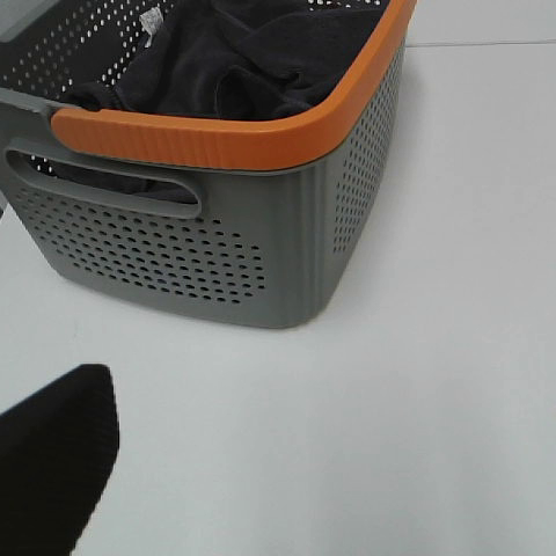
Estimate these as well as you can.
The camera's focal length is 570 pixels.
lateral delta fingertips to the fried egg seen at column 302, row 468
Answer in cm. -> not in frame
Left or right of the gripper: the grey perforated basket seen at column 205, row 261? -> left
